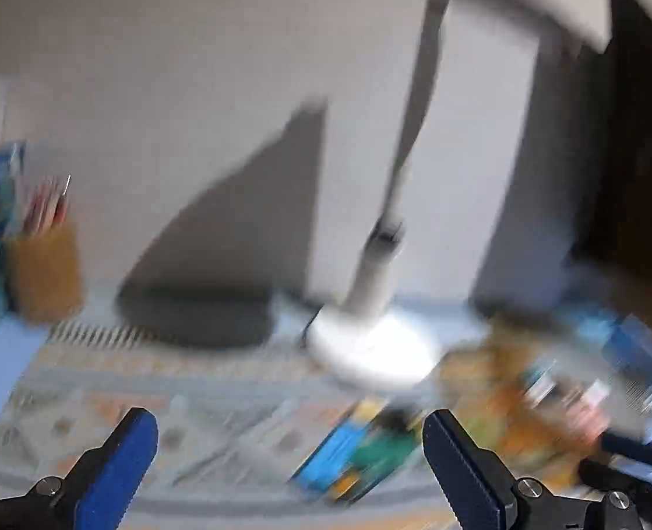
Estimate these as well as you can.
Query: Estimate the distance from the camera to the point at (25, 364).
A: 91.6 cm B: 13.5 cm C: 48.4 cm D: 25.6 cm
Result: D
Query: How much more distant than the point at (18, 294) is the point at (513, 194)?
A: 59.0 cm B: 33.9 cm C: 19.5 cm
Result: C
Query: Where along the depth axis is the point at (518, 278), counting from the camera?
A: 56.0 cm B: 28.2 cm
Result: A
